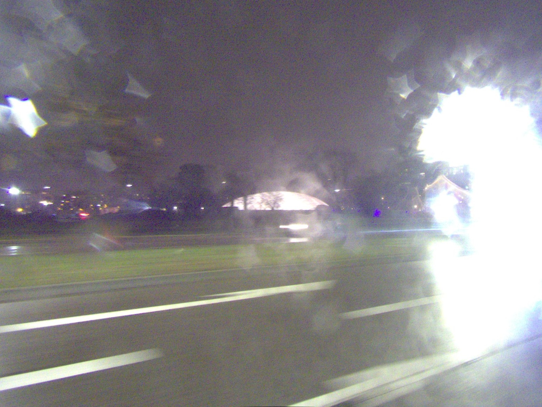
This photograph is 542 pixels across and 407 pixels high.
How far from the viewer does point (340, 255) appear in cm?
898

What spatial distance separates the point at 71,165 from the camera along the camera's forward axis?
20.6m

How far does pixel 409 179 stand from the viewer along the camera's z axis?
35.8 metres

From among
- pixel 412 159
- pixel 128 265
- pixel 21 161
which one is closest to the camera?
pixel 128 265

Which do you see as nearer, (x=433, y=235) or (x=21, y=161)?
(x=433, y=235)

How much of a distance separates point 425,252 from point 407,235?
629 cm

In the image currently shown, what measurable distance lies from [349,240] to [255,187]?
41.9ft

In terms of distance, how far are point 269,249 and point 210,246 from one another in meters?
1.93

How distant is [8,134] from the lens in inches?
718

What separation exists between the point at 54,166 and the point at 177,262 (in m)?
16.9

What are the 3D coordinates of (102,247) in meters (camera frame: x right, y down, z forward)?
(-4.76, 1.21, 9.58)

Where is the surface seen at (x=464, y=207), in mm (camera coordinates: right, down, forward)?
(32257, 668, 54534)

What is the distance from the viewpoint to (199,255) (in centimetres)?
848

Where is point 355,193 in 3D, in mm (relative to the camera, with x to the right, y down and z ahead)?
(7354, -796, 28710)

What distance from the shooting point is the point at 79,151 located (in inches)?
755

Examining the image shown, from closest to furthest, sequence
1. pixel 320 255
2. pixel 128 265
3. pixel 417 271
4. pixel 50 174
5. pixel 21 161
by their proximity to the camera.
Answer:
1. pixel 128 265
2. pixel 417 271
3. pixel 320 255
4. pixel 21 161
5. pixel 50 174

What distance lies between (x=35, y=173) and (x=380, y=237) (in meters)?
19.4

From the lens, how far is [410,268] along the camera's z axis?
321 inches

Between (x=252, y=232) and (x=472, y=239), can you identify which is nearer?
(x=472, y=239)

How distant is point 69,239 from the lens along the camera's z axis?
17749 millimetres

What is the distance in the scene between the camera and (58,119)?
16817 millimetres

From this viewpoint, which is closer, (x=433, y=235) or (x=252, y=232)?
(x=433, y=235)

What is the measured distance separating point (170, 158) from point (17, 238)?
8.57 metres
